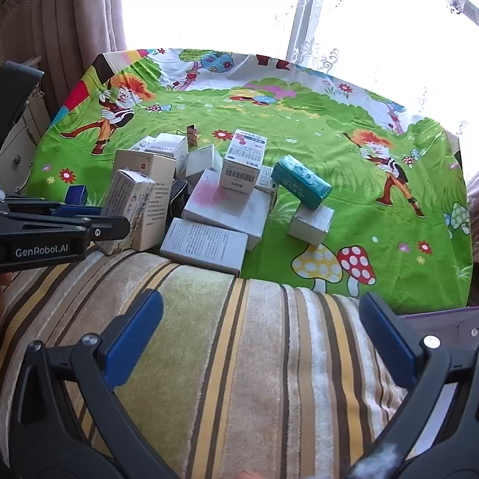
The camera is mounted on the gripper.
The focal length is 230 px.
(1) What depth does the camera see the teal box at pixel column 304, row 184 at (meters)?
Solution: 0.260 m
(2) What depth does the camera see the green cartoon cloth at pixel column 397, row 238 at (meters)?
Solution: 0.317 m
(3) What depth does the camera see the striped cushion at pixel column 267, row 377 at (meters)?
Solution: 0.117 m
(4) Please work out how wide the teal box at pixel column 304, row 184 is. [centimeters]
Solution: 3.5 cm
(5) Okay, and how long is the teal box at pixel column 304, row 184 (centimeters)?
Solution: 6.8 cm
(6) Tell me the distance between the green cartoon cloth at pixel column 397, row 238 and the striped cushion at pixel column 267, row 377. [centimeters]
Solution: 29.6 cm
